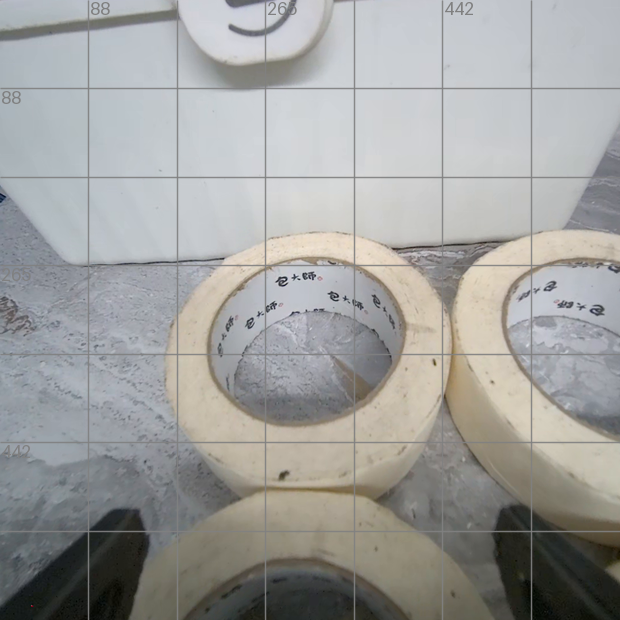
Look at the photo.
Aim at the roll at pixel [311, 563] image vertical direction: down
